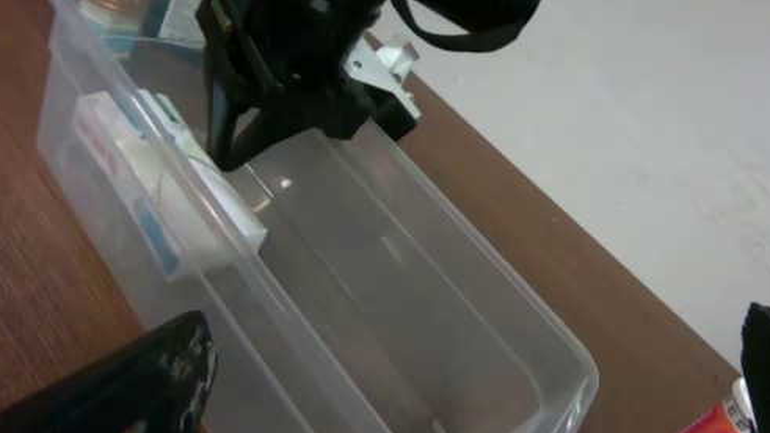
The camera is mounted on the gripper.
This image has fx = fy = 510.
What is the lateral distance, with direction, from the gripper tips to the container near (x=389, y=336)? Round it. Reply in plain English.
Close to 0.04 m left.
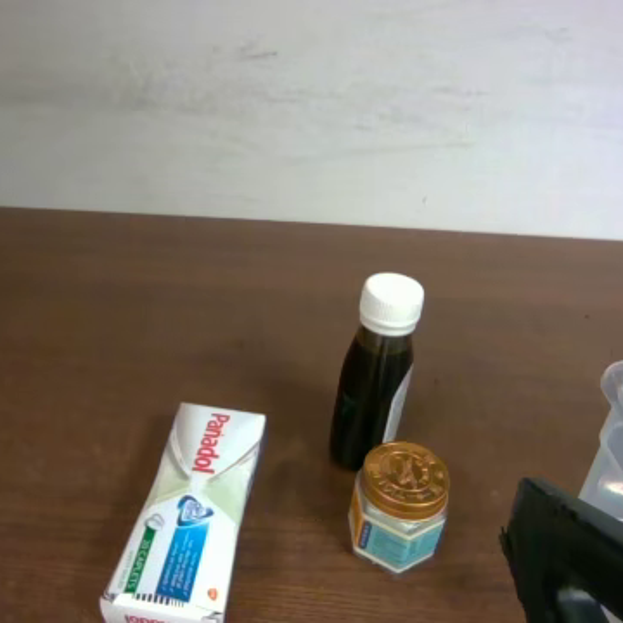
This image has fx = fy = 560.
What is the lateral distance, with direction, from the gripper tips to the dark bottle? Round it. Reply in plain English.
Close to 0.07 m right.
